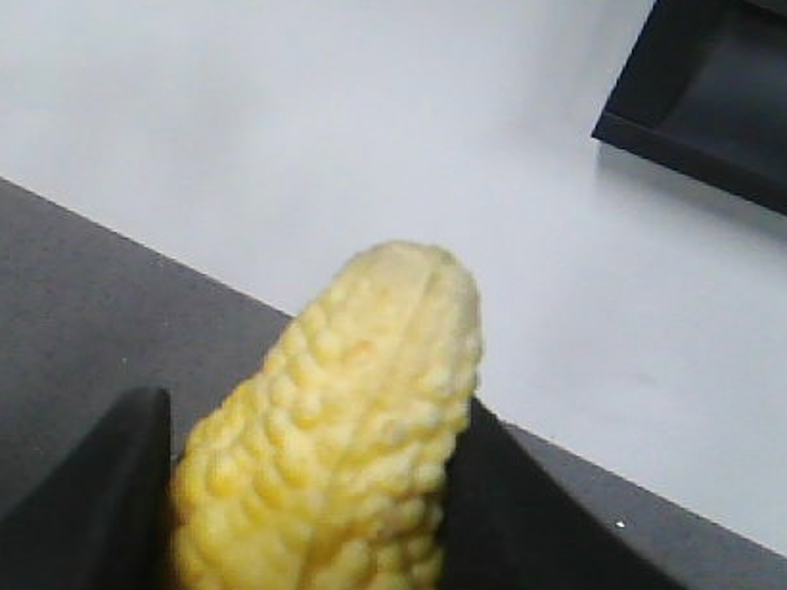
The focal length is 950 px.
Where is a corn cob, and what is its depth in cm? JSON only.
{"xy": [303, 566], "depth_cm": 9.7}
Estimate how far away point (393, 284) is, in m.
0.108
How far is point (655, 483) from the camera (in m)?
0.833
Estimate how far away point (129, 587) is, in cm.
8.9
